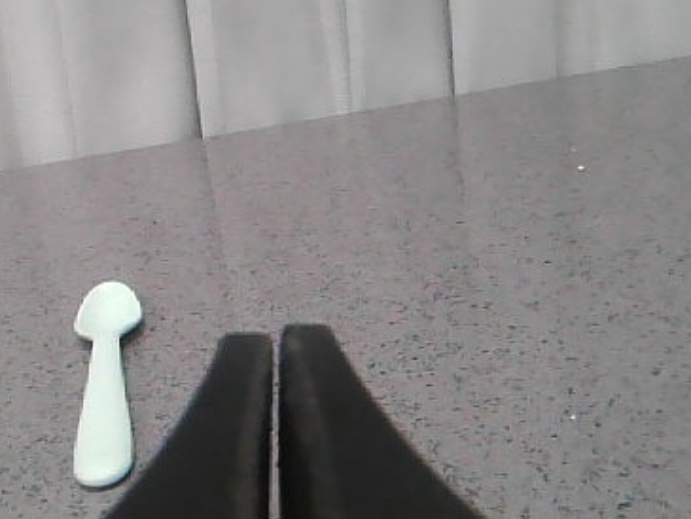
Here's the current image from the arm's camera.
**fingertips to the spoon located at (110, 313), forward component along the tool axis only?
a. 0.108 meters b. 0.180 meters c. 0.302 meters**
c

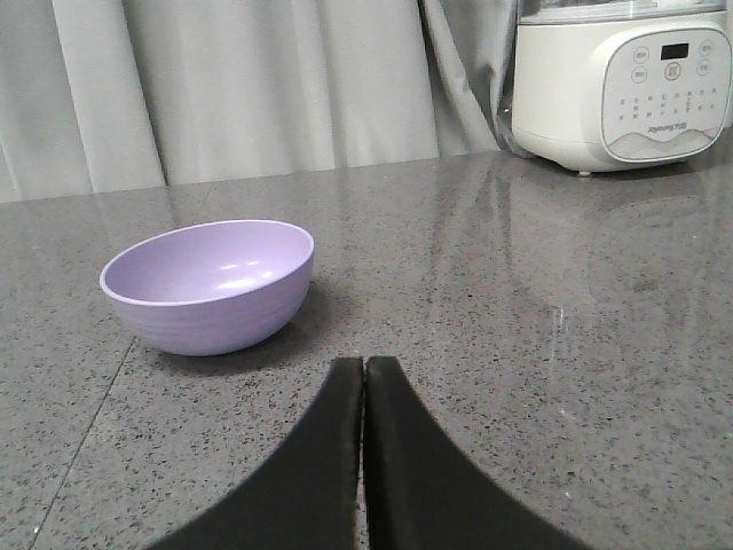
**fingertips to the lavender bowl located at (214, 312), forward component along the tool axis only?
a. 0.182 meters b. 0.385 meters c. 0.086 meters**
a

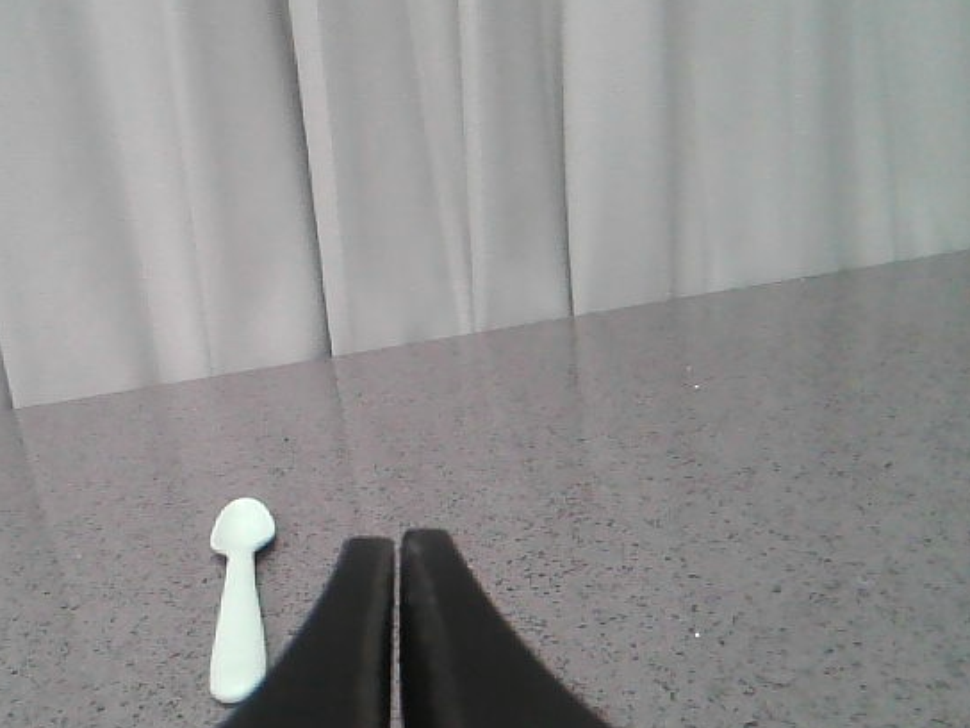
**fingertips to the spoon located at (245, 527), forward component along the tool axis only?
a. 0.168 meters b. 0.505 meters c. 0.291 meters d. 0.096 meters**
c

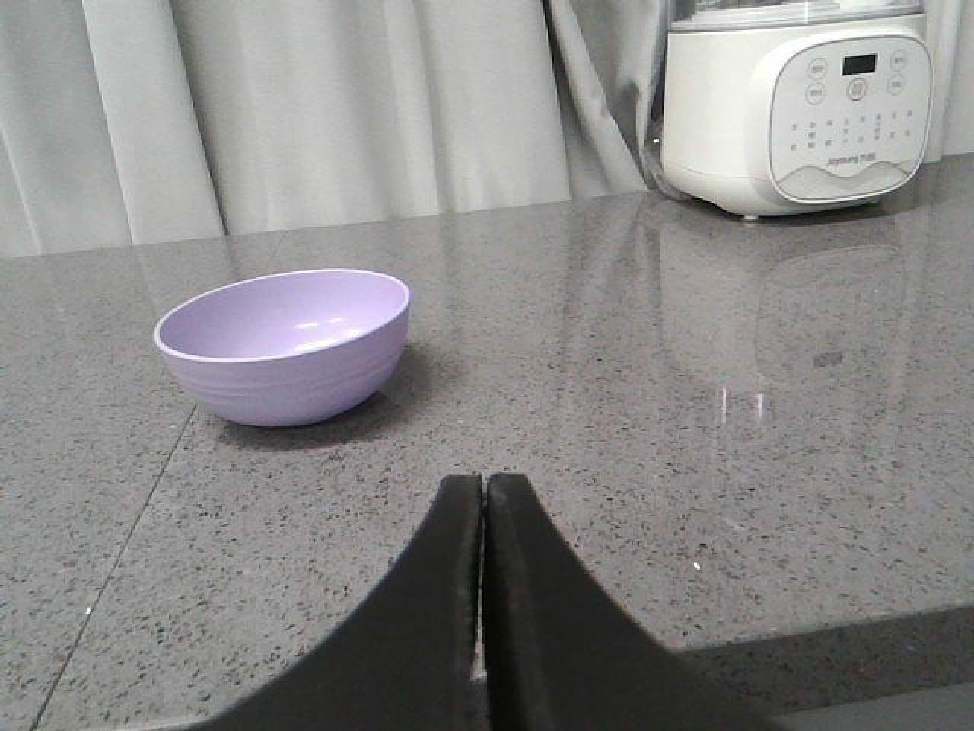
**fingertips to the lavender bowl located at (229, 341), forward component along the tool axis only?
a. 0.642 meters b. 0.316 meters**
b

